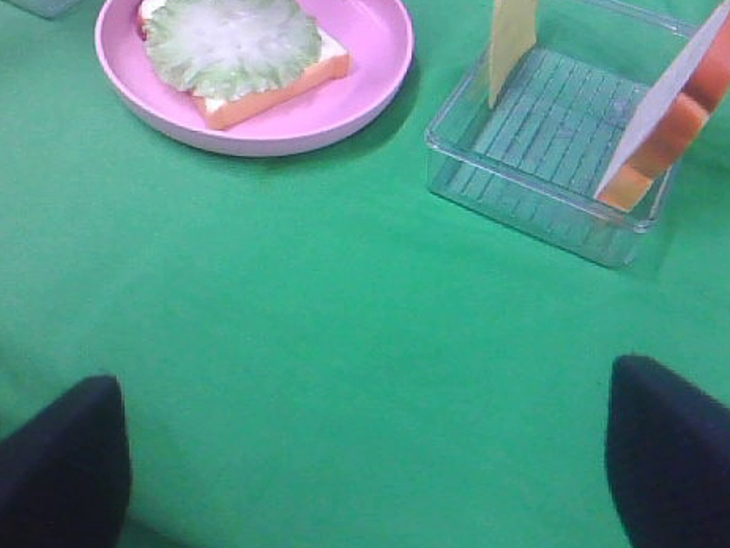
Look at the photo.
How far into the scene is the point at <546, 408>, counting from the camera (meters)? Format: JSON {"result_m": 0.393}
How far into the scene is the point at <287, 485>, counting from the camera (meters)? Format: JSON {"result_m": 0.360}
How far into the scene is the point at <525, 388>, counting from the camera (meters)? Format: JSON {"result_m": 0.399}
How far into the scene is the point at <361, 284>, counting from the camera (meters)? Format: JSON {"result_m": 0.427}
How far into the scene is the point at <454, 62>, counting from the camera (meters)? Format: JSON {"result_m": 0.549}
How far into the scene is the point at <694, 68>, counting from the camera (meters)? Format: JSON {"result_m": 0.384}
